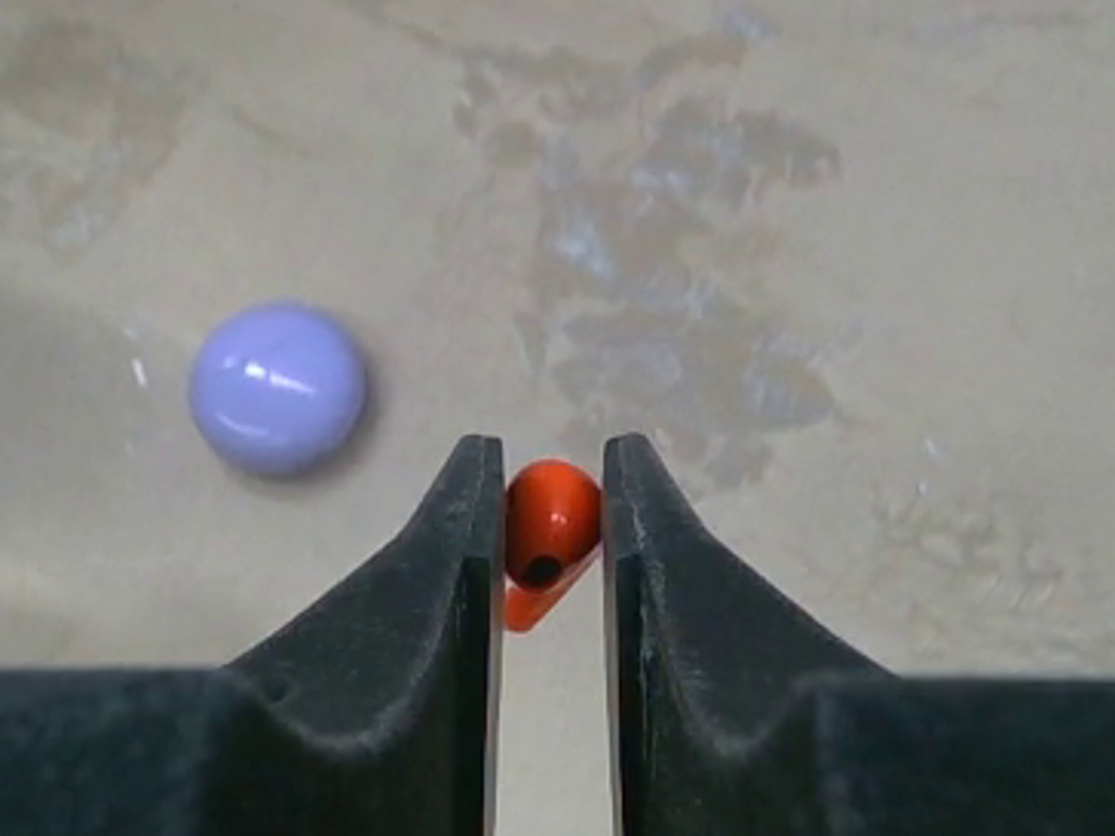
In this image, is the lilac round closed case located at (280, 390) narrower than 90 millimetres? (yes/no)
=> yes
